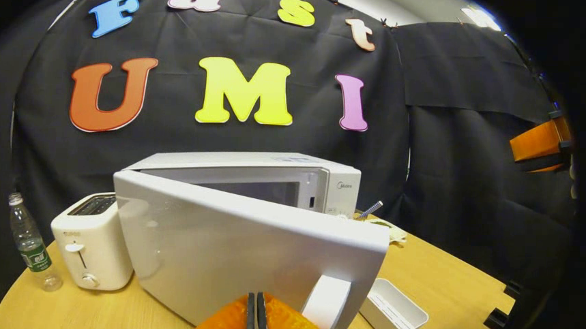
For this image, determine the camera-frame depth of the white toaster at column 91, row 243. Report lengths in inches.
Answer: 7.9 inches.
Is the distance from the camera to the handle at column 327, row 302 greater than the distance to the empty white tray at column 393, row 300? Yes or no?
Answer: No.
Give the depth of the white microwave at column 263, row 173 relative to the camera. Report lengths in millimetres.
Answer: 330 millimetres.
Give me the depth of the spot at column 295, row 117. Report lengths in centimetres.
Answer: 79.4 centimetres.
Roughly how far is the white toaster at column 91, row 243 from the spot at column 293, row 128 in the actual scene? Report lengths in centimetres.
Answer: 71.6 centimetres.
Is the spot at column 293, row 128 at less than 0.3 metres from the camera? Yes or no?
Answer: No.
